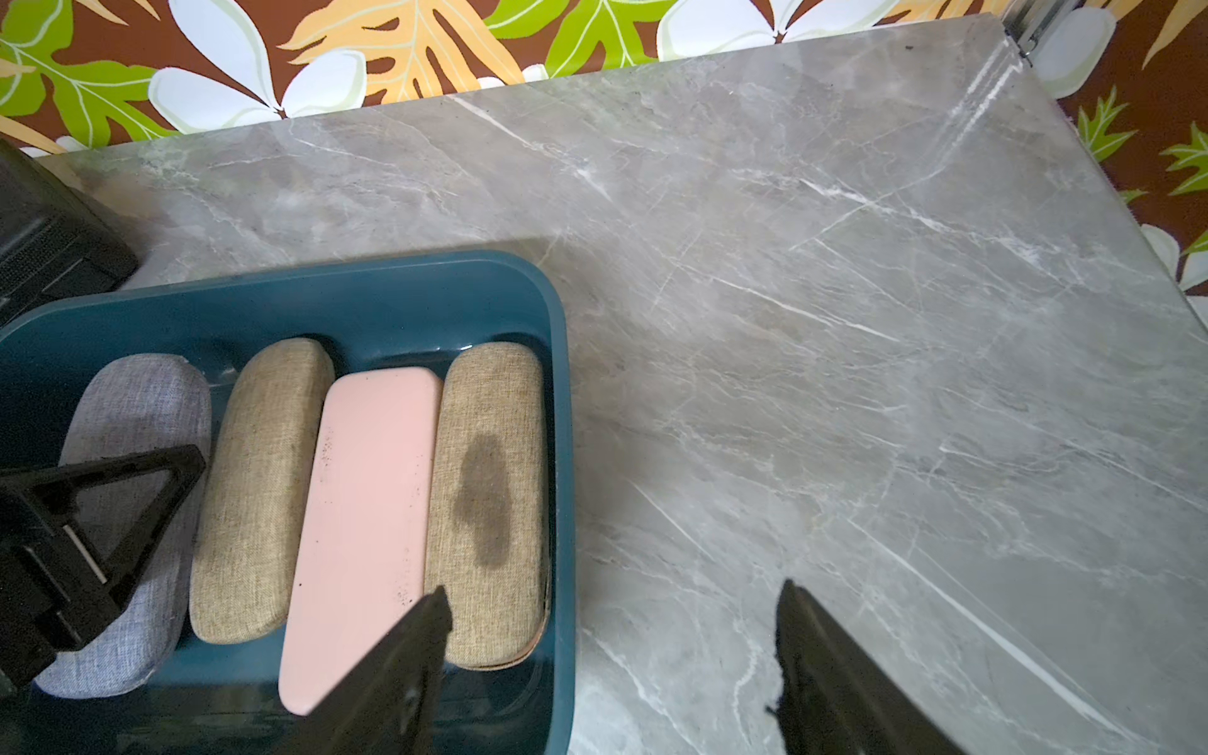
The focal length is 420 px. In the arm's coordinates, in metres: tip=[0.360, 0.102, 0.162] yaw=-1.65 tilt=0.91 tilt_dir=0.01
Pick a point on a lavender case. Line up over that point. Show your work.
Lavender case: at (140, 404)
Going straight down, the gripper lands at: (633, 602)
Offset right in the image ≈ -0.272 m
Offset up in the image ≈ 0.091 m
Image right, in the arm's axes = (cos(yaw), sin(yaw)) = (cos(-1.65), sin(-1.65)) = (-0.079, -0.997)
Image up, in the arm's axes = (-sin(yaw), cos(yaw)) = (0.997, -0.079)
Move = offset right × image right + offset up × image up = -0.272 × (-0.079, -0.997) + 0.091 × (0.997, -0.079) = (0.112, 0.264) m
Goal = tip + move = (0.360, 0.102) + (0.112, 0.264) = (0.472, 0.366) m
Length of the move = √(0.112² + 0.264²) = 0.287 m
Lined up before the move (within 0.02 m)? 0.287 ≥ 0.02, so no
